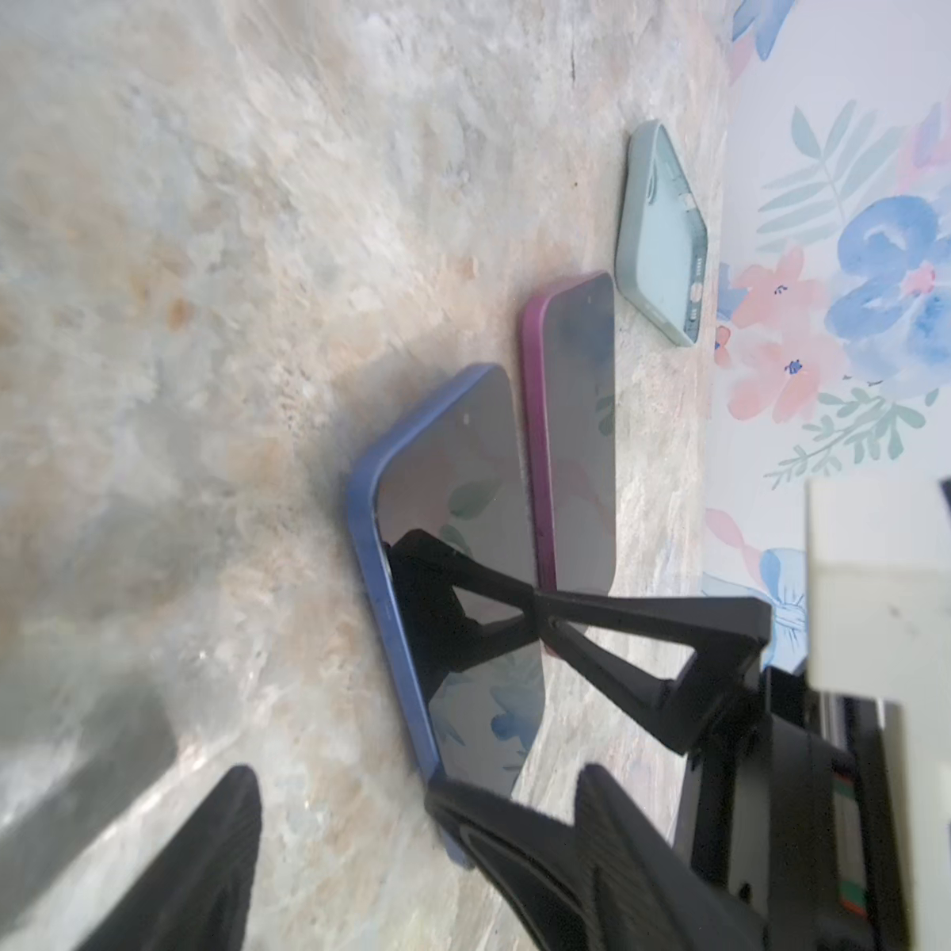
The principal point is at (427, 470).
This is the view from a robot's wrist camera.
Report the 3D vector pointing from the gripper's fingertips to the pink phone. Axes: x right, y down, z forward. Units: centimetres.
(6.2, -7.2, 11.4)
